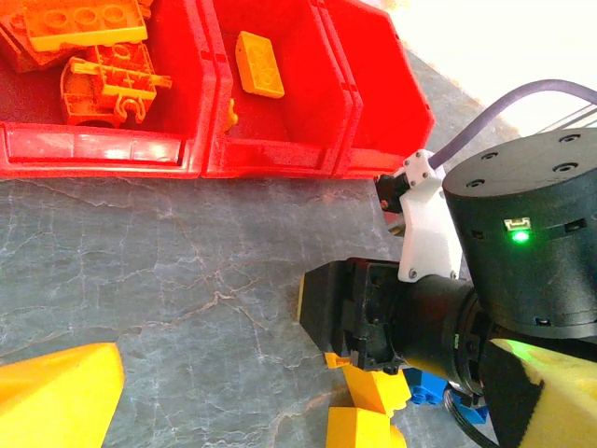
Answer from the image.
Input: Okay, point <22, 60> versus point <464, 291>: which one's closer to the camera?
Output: point <464, 291>
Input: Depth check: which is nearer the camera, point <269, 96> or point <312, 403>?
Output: point <312, 403>
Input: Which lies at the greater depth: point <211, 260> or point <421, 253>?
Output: point <211, 260>
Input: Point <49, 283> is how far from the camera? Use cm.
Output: 20.3
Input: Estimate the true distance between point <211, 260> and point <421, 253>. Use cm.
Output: 14.3
